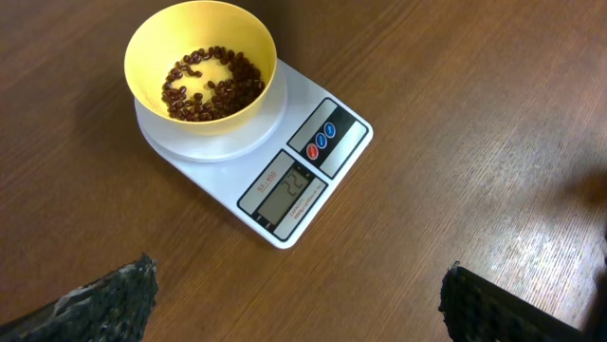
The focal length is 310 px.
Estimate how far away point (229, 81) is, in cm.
29.0
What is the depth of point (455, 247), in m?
0.295
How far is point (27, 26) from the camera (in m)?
0.350
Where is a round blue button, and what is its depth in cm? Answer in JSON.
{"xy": [321, 139], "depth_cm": 30.1}
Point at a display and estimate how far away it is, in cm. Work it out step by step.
Position in the image: (279, 202)
Edge pixels: (266, 218), (300, 174)
Size in the image = sqrt((300 - 266)^2 + (218 - 174)^2) = 56 px
Real size: about 5.1 cm
Distance from the camera = focal length * real size / size in the image = 310 * 5.1 / 56 = 28.2 cm
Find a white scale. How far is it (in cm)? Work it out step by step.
Position in the image: (270, 167)
Edge pixels: (202, 188), (293, 70)
Size in the image = sqrt((293 - 202)^2 + (188 - 70)^2) = 149 px
Real size: about 15.1 cm
Distance from the camera = focal length * real size / size in the image = 310 * 15.1 / 149 = 31.4 cm
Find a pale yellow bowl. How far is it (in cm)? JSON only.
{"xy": [194, 25], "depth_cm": 27.8}
